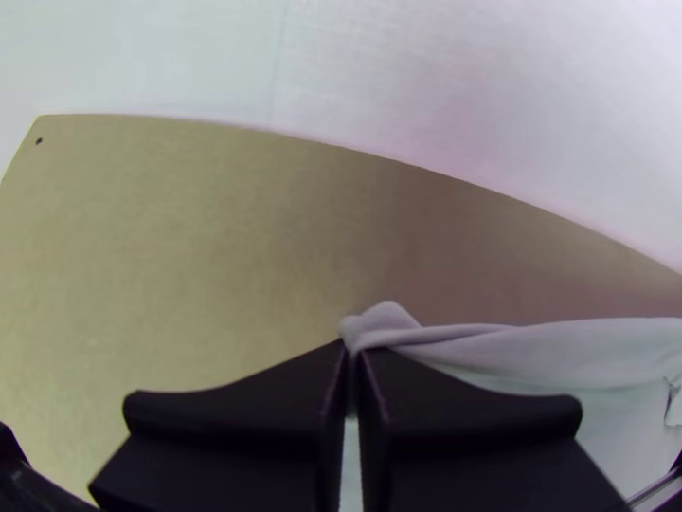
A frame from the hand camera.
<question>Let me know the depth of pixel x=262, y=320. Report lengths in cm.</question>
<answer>16.0 centimeters.</answer>
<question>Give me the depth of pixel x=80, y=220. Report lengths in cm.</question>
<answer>14.9 centimeters.</answer>
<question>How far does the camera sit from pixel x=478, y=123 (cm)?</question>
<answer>19.6 centimeters.</answer>
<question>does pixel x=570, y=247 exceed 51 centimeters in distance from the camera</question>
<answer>Nope.</answer>
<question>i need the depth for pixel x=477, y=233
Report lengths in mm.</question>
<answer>215 millimeters.</answer>
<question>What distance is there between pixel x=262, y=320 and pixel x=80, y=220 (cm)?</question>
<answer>13.0 centimeters.</answer>
